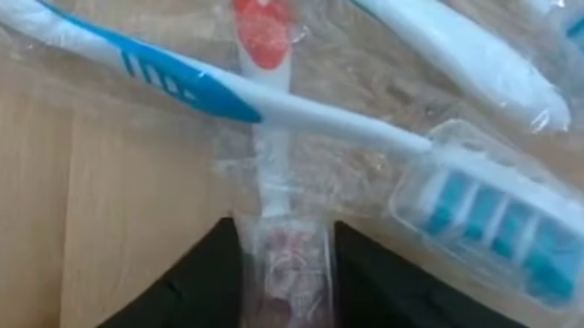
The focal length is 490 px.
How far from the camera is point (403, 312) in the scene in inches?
2.66

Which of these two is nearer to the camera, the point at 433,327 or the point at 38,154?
the point at 433,327

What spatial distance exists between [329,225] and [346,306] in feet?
0.065

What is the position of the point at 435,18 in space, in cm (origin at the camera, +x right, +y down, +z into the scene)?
(2.8, -2.9, 10.0)

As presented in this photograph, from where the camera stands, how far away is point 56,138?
0.343ft

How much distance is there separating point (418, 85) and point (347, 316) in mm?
53

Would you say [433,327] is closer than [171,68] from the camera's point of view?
Yes

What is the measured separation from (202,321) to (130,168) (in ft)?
0.176

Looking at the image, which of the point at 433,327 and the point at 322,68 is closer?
the point at 433,327

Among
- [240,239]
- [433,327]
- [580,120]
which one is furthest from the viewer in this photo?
[580,120]

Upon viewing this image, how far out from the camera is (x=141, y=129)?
107 mm

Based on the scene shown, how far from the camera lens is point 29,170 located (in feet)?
0.337

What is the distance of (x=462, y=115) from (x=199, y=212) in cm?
6.1

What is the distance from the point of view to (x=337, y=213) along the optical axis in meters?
0.106

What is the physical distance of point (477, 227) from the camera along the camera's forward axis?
101 mm

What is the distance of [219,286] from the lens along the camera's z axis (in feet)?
0.236

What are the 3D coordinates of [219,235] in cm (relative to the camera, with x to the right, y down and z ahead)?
(-1.4, 1.4, 9.3)

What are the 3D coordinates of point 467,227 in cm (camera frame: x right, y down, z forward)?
(3.4, 1.2, 10.1)

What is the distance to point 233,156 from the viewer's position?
0.352 ft

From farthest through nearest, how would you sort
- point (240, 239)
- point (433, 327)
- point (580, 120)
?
point (580, 120), point (240, 239), point (433, 327)

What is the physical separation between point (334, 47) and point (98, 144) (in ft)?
0.186

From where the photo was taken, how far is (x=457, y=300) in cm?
7.1
